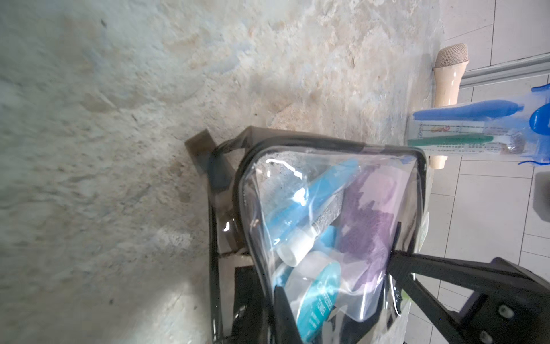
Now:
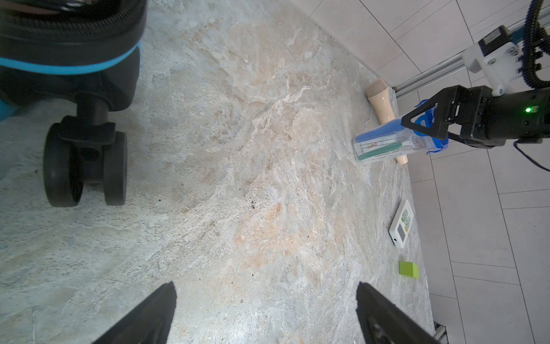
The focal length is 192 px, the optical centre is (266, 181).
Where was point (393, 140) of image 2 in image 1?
[480, 129]
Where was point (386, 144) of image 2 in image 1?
[466, 133]
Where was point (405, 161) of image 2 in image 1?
[440, 165]
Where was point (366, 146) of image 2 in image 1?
[429, 128]
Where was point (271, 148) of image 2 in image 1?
[325, 64]
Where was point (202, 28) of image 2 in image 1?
out of view
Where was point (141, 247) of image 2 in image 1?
out of view
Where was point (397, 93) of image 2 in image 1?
hidden
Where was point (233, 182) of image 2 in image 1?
[246, 92]
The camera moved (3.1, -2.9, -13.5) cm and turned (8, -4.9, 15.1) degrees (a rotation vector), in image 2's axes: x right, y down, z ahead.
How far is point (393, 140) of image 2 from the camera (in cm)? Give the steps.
In image 1: (480, 129)
Lens distortion: small
With the camera's turn undone = (480, 129) rotated by (-8, 4.9, -15.1) degrees = (489, 95)
Parallax in x = 489 - 393 = 96 px
Pixels from centre = 489 - 266 = 223 px
Depth = (focal length * move right - pixels from centre * move ahead) / parallax = (192 * 3.1 - 223 * (-13.5)) / 96 = (595.2 - (-3010.5)) / 96 = 3605.7 / 96 = 37.6 cm
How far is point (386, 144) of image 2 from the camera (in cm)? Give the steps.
In image 1: (466, 133)
Lens distortion: small
With the camera's turn undone = (466, 133) rotated by (-8, 4.9, -15.1) degrees = (475, 103)
Parallax in x = 475 - 386 = 89 px
Pixels from centre = 475 - 266 = 209 px
Depth = (focal length * move right - pixels from centre * move ahead) / parallax = (192 * 3.1 - 209 * (-13.5)) / 89 = (595.2 - (-2821.5)) / 89 = 3416.7 / 89 = 38.4 cm
